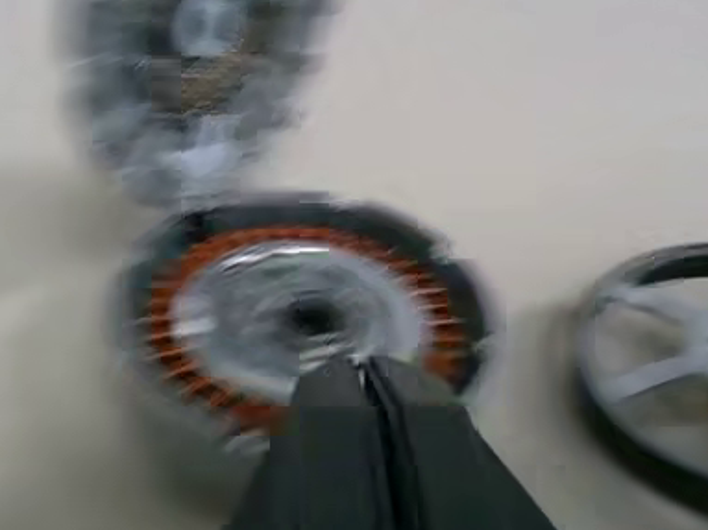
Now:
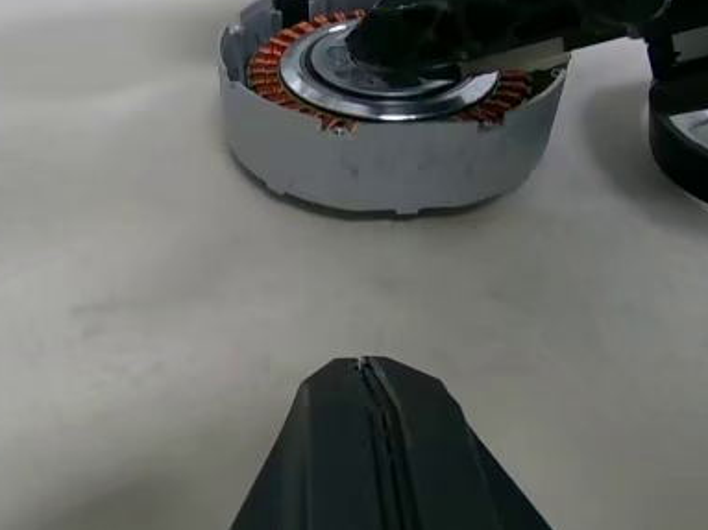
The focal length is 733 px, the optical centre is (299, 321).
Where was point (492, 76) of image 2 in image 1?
[413, 351]
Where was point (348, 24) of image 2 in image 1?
[251, 254]
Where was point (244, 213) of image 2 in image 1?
[128, 497]
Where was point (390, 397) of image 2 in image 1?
on the gripper
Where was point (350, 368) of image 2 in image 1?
on the gripper
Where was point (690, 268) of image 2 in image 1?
out of view
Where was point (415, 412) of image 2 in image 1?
on the gripper
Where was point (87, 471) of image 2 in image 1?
out of view
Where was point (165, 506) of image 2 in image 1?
out of view
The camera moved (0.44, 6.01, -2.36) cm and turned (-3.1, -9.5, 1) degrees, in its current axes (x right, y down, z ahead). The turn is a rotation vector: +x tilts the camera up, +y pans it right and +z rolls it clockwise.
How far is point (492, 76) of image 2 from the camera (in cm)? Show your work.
Match in image 1: (413, 351)
Lens distortion: small
Corrected for the turn = (413, 351) rotated by (3.1, 9.5, -1) degrees = (542, 308)
Parallax in y = 308 − 76 = 232 px
Pixels from centre = 308 − 321 = -13 px
Depth = (focal length × move down − pixels from centre × move ahead) / parallax = (733 × 6.01 − (-13) × (-2.36)) / 232 = (4405.33 − 30.68) / 232 = 4374.65 / 232 = 18.9 cm
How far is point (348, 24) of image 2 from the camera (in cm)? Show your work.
Match in image 1: (251, 254)
Lens distortion: small
Corrected for the turn = (251, 254) rotated by (3.1, 9.5, -1) degrees = (371, 213)
Parallax in y = 213 − 24 = 189 px
Pixels from centre = 213 − 321 = -108 px
Depth = (focal length × move down − pixels from centre × move ahead) / parallax = (733 × 6.01 − (-108) × (-2.36)) / 189 = (4405.33 − 254.88) / 189 = 4150.45 / 189 = 22.0 cm
